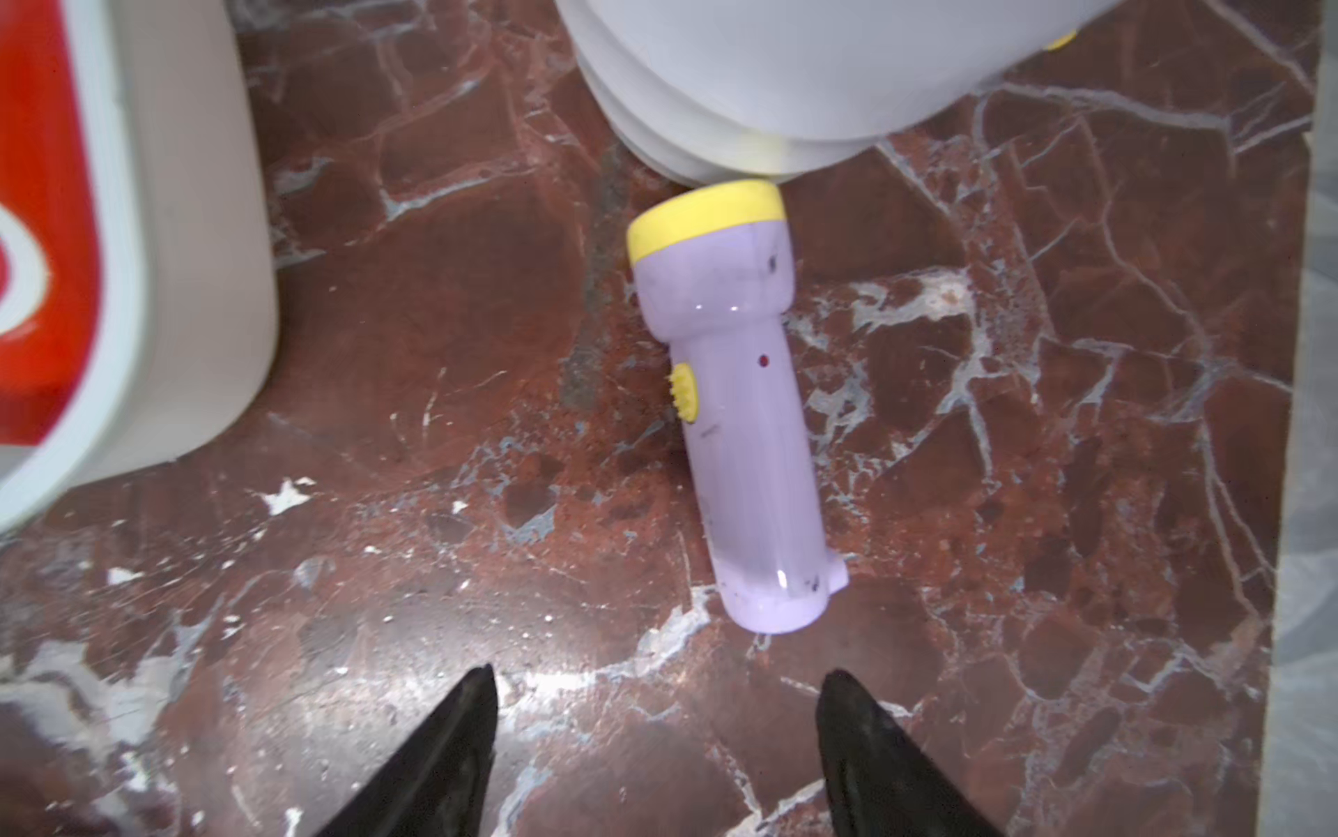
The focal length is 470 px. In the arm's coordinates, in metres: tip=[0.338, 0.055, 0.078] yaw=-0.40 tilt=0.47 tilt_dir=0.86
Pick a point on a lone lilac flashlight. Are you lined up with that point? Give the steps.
Lone lilac flashlight: pixel (740, 434)
Spot straight below the gripper: (625, 570)
Gap right in the image ~ 0.030 m
Gap up in the image ~ 0.046 m
Image right, in the arm's axes = (cos(yaw), sin(yaw)) = (cos(-0.40), sin(-0.40)) = (0.921, -0.389)
Image up, in the arm's axes = (-sin(yaw), cos(yaw)) = (0.389, 0.921)
Move = gap right * image right + gap up * image up = 0.030 * (0.921, -0.389) + 0.046 * (0.389, 0.921) = (0.046, 0.031) m
Target = tip + move = (0.338, 0.055) + (0.046, 0.031) = (0.384, 0.086) m
Distance to move = sqrt(0.046**2 + 0.031**2) = 0.055 m
Lined up (within 0.02 m)? 0.055 >= 0.02, so no
